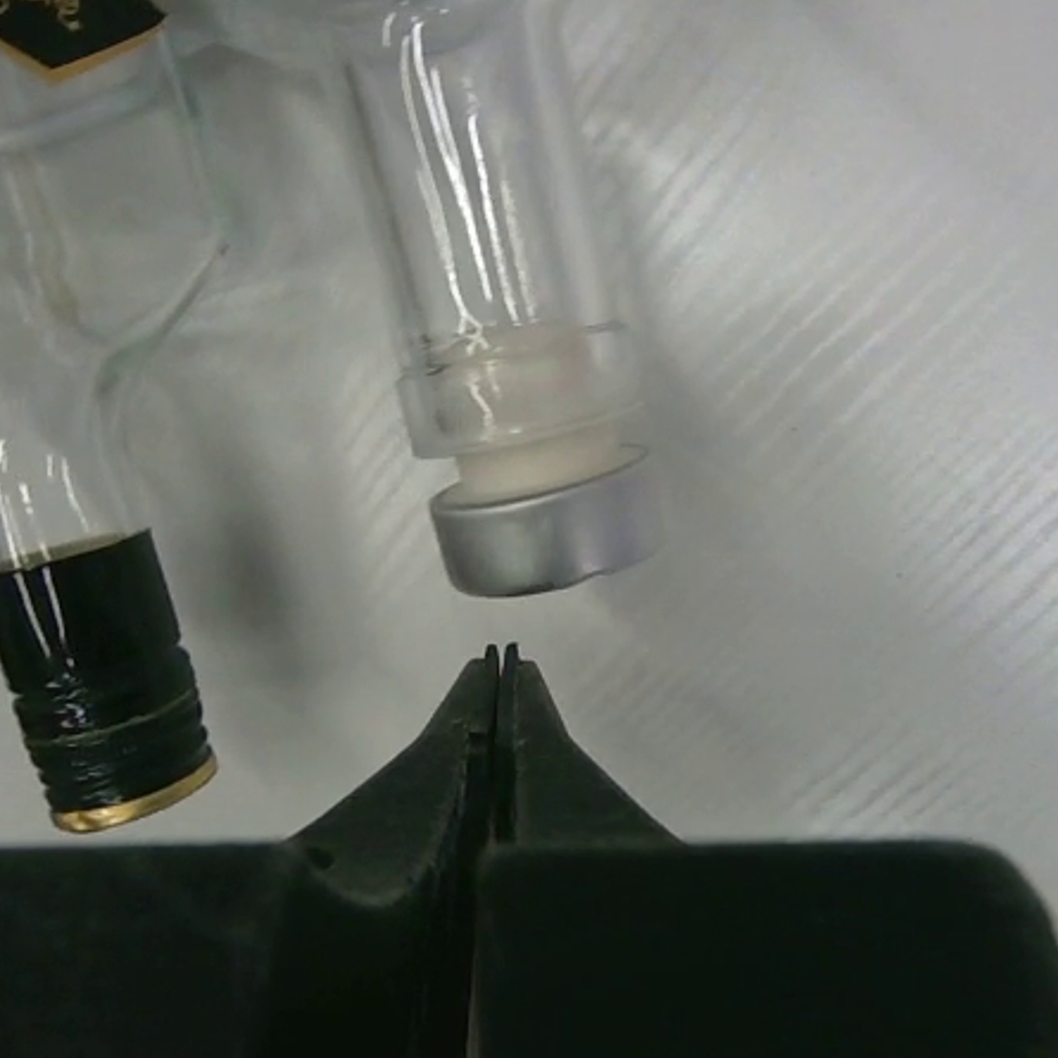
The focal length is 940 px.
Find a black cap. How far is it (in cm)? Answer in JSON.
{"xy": [91, 697], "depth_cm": 15.3}
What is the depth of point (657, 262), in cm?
17.3
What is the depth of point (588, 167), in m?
0.17
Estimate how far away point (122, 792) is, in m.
0.15
